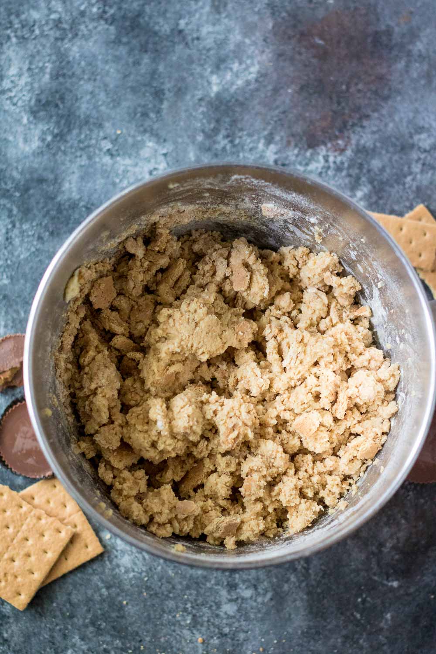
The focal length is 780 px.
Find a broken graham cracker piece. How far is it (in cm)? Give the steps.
Location: (69, 518)
Opposite edges: (44, 480), (81, 563)
Size in pixels = sqrt((81 - 44)^2 + (563 - 480)^2) = 91 px
Physical size: about 5.7 cm
Distance = focal length * physical size / size in pixels = 780 * 5.7 / 91 = 48.9 cm
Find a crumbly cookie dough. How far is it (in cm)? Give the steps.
Location: (224, 384)
Opposite edges: (70, 308), (373, 454)
Size in pixels = sqrt((373 - 70)^2 + (454 - 308)^2) = 336 px
Physical size: about 18.2 cm
Distance = focal length * physical size / size in pixels = 780 * 18.2 / 336 = 42.2 cm
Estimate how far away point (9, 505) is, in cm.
48.8
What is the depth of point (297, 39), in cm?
52.2
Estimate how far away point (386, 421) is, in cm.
42.2
